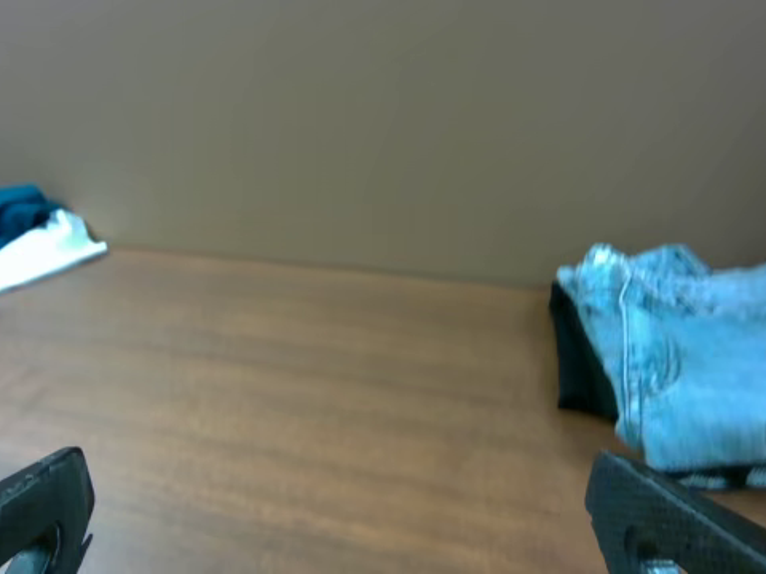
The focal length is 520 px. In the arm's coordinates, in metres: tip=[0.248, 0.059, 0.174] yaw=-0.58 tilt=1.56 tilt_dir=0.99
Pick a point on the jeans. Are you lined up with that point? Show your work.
Jeans: pixel (730, 348)
Where the gripper would land if it went straight down: below the picture
Gap right in the picture ≈ 0.265 m
Gap up in the picture ≈ 0.239 m
Picture right, in the arm's axes = (cos(yaw), sin(yaw)) = (cos(-0.58), sin(-0.58)) = (0.836, -0.548)
Picture up, in the arm's axes = (-sin(yaw), cos(yaw)) = (0.548, 0.836)
Move = gap right × picture right + gap up × picture up = 0.265 × (0.836, -0.548) + 0.239 × (0.548, 0.836) = (0.353, 0.055) m
Target = tip + move = (0.248, 0.059) + (0.353, 0.055) = (0.601, 0.114) m
Length of the move = √(0.353² + 0.055²) = 0.357 m
Lined up (within 0.02 m)? 0.357 ≥ 0.02, so no
